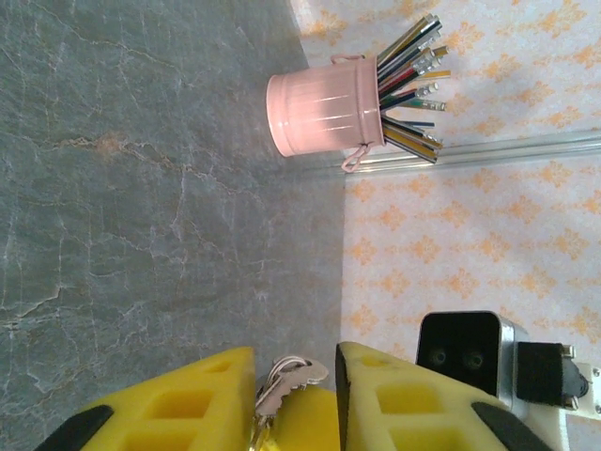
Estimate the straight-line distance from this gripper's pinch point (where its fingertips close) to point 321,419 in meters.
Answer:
0.017

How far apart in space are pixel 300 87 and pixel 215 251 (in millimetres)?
202

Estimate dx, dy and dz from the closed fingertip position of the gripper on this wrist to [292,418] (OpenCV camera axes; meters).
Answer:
(-0.002, 0.015, 0.002)

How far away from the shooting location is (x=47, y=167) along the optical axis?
0.152 metres

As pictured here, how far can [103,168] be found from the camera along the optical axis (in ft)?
0.589

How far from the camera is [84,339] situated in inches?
6.49

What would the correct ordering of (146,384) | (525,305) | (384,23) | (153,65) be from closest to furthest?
(146,384) → (153,65) → (384,23) → (525,305)

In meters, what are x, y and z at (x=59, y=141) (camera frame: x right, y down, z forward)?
(-0.102, -0.037, 0.158)

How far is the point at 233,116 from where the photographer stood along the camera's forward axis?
31.3 cm

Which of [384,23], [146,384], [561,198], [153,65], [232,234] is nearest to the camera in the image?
[146,384]

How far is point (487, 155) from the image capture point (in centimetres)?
74.4

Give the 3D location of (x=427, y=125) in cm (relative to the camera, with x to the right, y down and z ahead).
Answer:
(15.4, -11.8, 43.1)

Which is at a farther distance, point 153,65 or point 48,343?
point 153,65

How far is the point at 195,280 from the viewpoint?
24.8cm

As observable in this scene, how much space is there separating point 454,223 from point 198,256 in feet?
2.026

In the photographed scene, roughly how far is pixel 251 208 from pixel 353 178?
54.7cm

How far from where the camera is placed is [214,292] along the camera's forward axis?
270 millimetres

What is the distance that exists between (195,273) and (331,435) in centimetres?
17.5

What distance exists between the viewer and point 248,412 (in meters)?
0.084

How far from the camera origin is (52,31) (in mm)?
157

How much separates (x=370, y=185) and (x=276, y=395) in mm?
763

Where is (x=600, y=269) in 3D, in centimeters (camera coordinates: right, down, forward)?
(52.3, 7.4, 62.8)

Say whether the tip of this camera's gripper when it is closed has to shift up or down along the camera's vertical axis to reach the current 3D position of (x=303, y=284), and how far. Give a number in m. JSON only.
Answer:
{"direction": "down", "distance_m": 0.040}

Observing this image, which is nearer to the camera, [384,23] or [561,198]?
[384,23]

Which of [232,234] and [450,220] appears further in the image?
[450,220]

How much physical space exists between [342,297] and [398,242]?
161mm

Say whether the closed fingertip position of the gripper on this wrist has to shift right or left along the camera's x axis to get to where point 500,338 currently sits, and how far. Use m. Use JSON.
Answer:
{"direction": "right", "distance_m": 0.082}
